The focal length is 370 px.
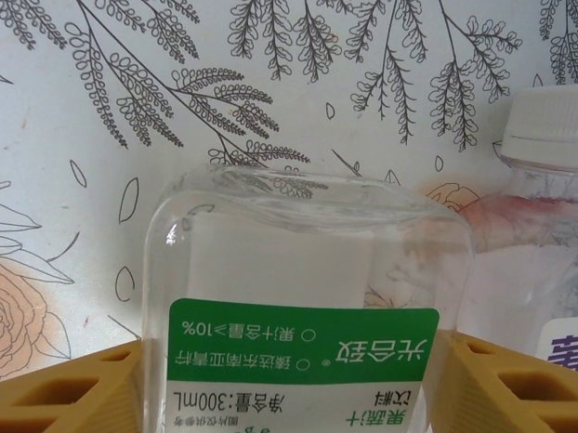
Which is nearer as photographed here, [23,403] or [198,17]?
[23,403]

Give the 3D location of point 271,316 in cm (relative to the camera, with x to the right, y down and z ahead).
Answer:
(-0.3, 1.9, 6.9)

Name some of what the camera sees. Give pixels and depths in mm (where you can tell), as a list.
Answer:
- purple label (560, 346)
- green label (304, 346): 72 mm

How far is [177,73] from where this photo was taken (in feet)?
0.294

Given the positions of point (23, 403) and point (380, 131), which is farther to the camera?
point (380, 131)

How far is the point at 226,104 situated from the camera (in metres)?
0.094

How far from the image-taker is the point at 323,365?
73mm

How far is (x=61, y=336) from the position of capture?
0.103 meters

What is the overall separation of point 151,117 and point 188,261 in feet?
0.146

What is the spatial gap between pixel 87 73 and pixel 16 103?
0.059 ft

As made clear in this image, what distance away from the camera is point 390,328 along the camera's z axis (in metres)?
0.074

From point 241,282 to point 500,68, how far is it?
9.6 cm

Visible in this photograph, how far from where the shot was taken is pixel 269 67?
9.3 cm

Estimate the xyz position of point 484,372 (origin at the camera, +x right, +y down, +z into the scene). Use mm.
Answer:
(37, 30, 70)

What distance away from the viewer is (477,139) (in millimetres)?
109

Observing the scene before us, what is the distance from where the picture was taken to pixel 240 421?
0.240 feet
